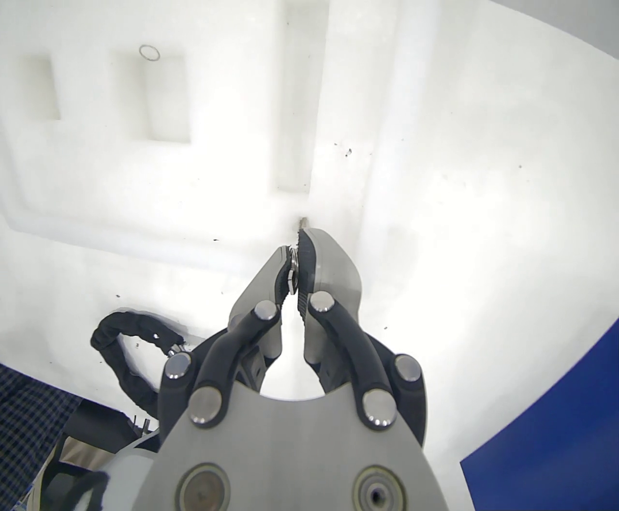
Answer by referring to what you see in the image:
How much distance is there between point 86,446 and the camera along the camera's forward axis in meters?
1.06

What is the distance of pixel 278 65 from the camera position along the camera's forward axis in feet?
0.50

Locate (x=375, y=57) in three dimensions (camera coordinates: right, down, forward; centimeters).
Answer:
(4.9, -12.4, 14.4)

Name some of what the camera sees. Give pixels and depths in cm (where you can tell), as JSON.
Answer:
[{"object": "key", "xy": [292, 269], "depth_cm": 12.0}, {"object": "foam tray", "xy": [144, 192], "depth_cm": 20.6}, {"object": "chain lock", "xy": [112, 328]}, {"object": "small ring", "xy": [149, 52]}]

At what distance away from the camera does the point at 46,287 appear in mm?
277

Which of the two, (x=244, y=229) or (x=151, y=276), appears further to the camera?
(x=151, y=276)

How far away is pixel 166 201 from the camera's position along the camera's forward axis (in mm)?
207

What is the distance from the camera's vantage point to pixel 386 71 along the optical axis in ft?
0.48

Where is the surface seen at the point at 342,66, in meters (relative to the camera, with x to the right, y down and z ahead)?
(0.028, -0.121, 0.149)

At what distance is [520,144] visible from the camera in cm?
15.5

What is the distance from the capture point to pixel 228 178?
192 millimetres

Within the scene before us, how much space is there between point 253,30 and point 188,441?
0.21m

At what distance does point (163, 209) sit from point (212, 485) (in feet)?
0.71

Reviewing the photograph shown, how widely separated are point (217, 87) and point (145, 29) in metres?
0.06

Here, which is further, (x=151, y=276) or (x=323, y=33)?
(x=151, y=276)

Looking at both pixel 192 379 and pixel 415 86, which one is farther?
pixel 415 86

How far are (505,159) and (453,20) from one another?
100mm

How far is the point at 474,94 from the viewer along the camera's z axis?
0.14 m
